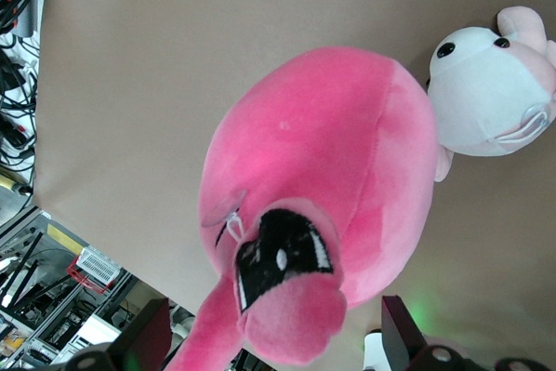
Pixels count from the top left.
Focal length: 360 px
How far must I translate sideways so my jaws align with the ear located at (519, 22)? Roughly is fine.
right by 9 inches
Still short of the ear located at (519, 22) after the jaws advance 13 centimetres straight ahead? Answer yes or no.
yes
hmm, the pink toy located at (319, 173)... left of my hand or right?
right
